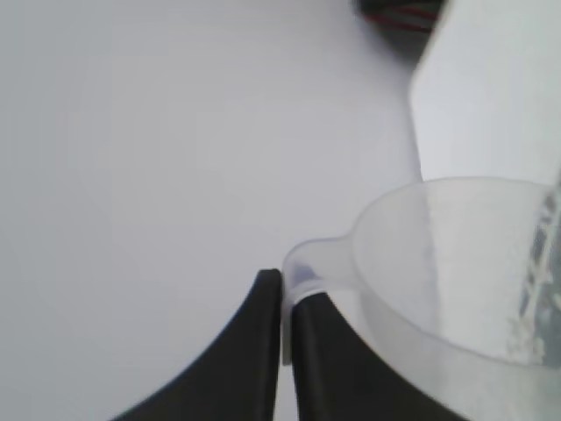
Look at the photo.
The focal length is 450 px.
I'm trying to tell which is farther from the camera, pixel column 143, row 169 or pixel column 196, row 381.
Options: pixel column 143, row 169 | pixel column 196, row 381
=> pixel column 143, row 169
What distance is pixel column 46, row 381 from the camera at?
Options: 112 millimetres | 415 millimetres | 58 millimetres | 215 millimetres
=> 415 millimetres
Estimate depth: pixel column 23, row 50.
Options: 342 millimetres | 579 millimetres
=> 579 millimetres
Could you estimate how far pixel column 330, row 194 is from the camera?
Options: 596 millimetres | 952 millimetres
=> 596 millimetres
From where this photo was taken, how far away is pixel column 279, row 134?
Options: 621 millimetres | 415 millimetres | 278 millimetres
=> 621 millimetres
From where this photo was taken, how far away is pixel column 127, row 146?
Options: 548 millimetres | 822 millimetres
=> 548 millimetres
